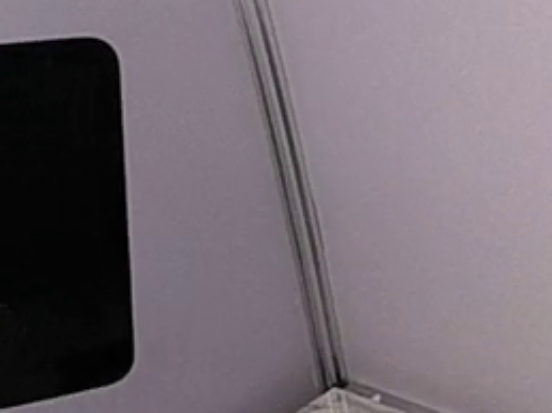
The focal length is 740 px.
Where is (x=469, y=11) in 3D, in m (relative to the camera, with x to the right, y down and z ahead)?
(0.195, -0.188, 0.695)

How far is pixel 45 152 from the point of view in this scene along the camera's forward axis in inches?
10.29

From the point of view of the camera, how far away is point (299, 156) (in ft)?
3.19

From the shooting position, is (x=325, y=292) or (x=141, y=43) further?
(x=325, y=292)

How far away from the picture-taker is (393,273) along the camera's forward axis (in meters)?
0.91

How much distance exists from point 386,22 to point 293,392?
0.53 metres

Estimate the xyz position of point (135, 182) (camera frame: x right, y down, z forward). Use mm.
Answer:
(-163, -28, 844)

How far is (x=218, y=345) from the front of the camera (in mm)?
939

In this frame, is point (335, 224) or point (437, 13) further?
point (335, 224)

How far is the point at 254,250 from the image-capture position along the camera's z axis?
38.12 inches

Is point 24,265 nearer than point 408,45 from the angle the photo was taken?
Yes

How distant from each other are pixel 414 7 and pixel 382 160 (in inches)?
7.55

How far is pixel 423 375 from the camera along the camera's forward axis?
92.0 centimetres

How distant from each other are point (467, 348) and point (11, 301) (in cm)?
67.4

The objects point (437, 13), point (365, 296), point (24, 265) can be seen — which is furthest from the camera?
point (365, 296)

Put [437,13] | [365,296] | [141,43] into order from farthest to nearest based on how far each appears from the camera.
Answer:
[365,296] > [141,43] > [437,13]

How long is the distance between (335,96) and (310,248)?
8.69 inches

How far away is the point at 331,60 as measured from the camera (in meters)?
0.87

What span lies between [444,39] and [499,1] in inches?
3.26

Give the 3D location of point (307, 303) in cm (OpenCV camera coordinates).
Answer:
(4.6, 13.4, 102.2)

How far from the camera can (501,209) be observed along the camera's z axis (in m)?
0.75

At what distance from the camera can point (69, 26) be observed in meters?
0.78

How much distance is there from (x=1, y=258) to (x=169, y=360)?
0.65m
